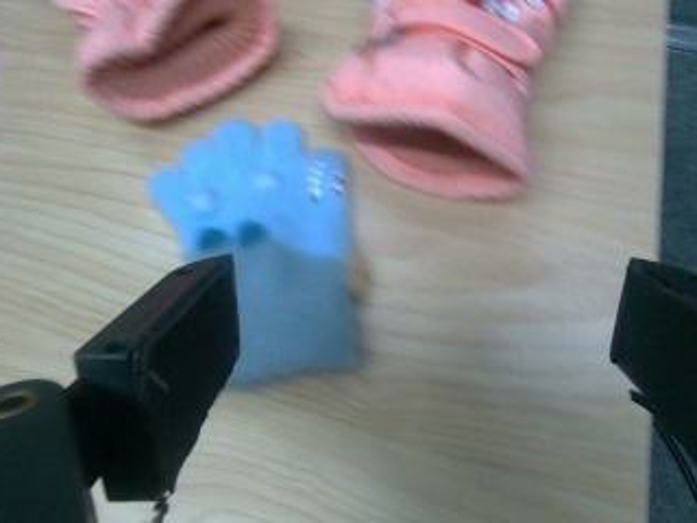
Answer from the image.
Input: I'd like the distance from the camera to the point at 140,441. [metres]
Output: Somewhere near 0.065 m.
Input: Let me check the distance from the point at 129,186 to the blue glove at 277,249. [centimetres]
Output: That's roughly 9.5 cm.
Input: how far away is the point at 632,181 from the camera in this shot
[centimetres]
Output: The point at 632,181 sits about 20.4 cm away.
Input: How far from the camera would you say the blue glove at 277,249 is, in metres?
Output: The depth is 0.195 m.
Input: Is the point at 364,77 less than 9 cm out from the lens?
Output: no
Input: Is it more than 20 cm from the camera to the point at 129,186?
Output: yes
